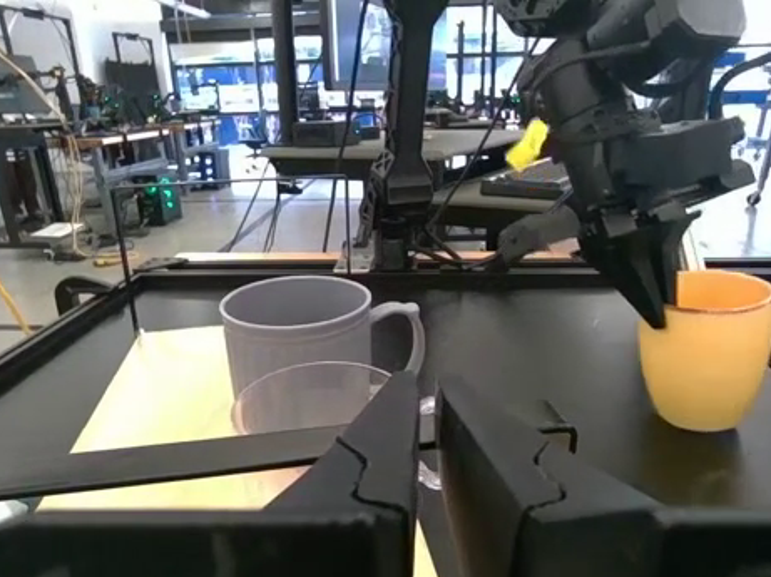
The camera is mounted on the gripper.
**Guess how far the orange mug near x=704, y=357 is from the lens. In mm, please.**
371 mm

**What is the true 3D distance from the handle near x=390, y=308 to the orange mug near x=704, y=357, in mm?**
224 mm

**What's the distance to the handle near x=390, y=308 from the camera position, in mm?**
332 mm

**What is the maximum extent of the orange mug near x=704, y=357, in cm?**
12.3 cm

